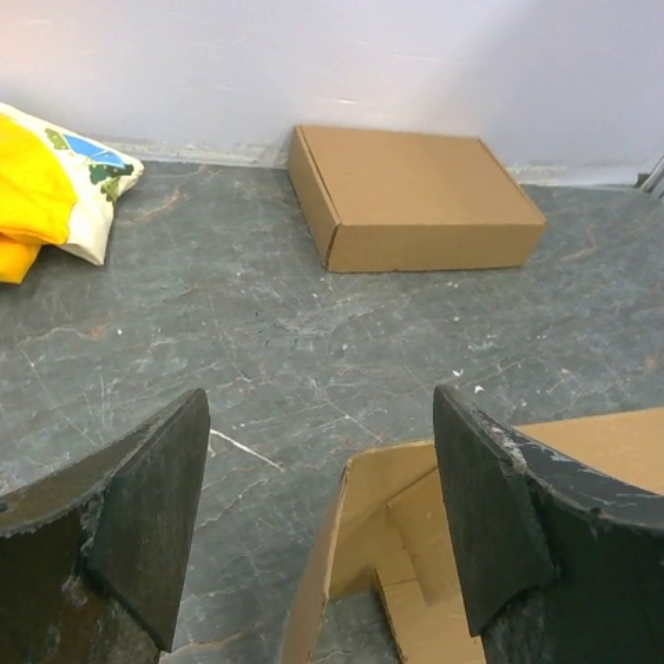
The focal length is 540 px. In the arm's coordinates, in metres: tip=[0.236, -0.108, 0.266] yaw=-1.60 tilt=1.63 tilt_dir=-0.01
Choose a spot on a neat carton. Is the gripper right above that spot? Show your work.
Neat carton: at (383, 540)
Where the gripper would land: (224, 638)
Offset right in the image: about 0.080 m
Offset up in the image: about 0.036 m
Image right, in the arm's axes = (cos(yaw), sin(yaw)) = (cos(-1.60), sin(-1.60)) = (-0.029, -1.000)
Image up, in the arm's axes = (-sin(yaw), cos(yaw)) = (1.000, -0.029)
Move = offset right * image right + offset up * image up = 0.080 * (-0.029, -1.000) + 0.036 * (1.000, -0.029) = (0.034, -0.081) m
Goal = tip + move = (0.236, -0.108) + (0.034, -0.081) = (0.270, -0.189) m
Distance to move = sqrt(0.034^2 + (-0.081)^2) = 0.088 m
Lined up (within 0.02 m)? 0.088 >= 0.02, so no
